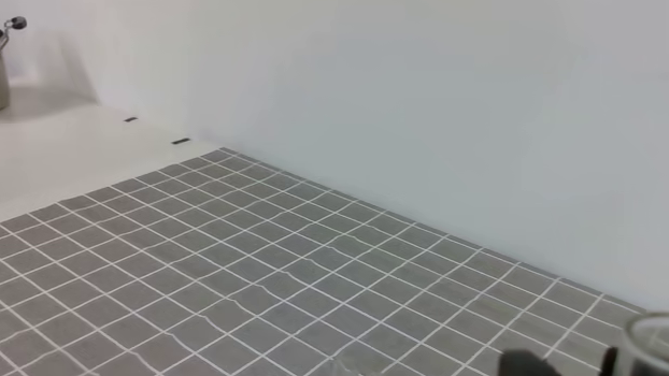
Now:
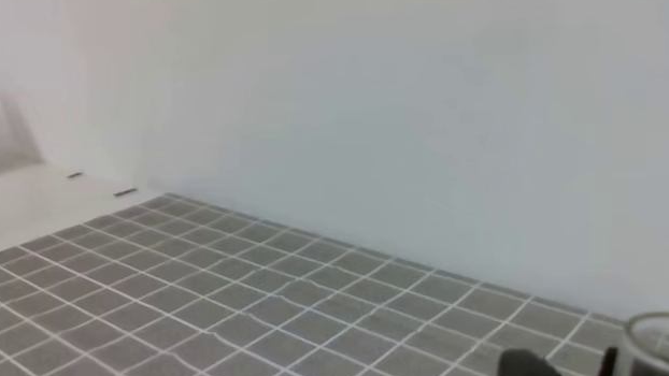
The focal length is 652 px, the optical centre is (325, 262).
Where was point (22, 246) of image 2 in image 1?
[113, 187]
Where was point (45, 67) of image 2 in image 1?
[113, 21]
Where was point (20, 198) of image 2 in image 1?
[91, 138]
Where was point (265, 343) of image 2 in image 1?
[325, 282]
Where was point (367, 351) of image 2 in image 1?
[400, 294]
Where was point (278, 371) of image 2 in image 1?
[338, 303]
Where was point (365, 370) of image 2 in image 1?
[400, 307]
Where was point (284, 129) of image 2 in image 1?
[335, 110]
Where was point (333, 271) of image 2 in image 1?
[369, 229]
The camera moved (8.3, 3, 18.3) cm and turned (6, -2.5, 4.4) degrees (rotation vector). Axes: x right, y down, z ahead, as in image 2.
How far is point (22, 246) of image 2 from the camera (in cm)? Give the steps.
In image 1: (113, 187)
Lens distortion: small
With the camera's turn undone = (113, 187) rotated by (-6, 2.5, -4.4) degrees = (143, 271)
Disparity in x = 143 - 22 = 121 px
Pixels from centre = 143 - 325 = -182 px
Depth = (focal length * move right - pixels from centre * move ahead) / disparity = (652 * 8.3 - (-182) * 18.3) / 121 = (5411.6 - (-3330.6)) / 121 = 8742.2 / 121 = 72.2 cm
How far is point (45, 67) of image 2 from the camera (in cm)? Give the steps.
In image 1: (113, 21)
Lens distortion: small
With the camera's turn undone = (113, 21) rotated by (-6, 2.5, -4.4) degrees = (136, 113)
Disparity in x = 136 - 45 = 91 px
Pixels from centre = 136 - 325 = -189 px
Depth = (focal length * move right - pixels from centre * move ahead) / disparity = (652 * 8.3 - (-189) * 18.3) / 91 = (5411.6 - (-3458.7)) / 91 = 8870.3 / 91 = 97.5 cm
